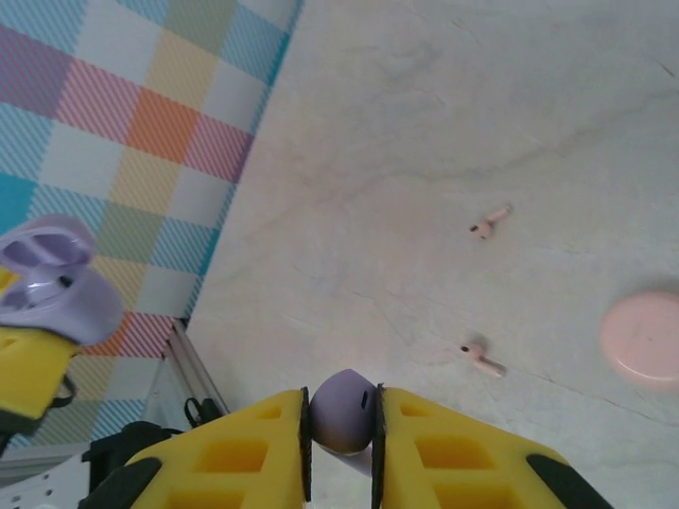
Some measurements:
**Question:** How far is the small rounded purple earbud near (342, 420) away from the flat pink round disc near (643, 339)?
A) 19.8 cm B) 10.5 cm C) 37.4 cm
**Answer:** A)

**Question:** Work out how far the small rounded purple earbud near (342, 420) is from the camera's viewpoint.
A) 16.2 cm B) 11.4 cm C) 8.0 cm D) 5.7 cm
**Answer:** C)

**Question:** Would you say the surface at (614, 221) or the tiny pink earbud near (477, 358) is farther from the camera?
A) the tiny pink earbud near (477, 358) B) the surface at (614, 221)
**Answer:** A)

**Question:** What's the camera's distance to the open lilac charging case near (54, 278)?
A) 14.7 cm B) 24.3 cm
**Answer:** A)

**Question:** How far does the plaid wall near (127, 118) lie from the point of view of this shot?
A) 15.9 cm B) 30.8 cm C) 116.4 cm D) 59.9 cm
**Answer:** D)

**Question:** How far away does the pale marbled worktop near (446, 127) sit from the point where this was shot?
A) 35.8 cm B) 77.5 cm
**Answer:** A)

